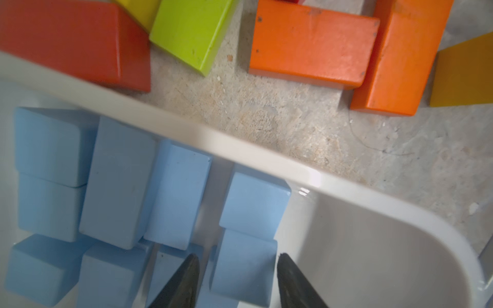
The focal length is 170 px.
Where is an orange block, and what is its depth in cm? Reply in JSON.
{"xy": [312, 45], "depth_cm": 8.6}
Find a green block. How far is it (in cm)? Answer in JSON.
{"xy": [190, 22], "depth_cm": 8.5}
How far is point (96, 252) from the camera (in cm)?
9.6
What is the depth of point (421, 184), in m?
0.115
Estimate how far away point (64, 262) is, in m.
0.096
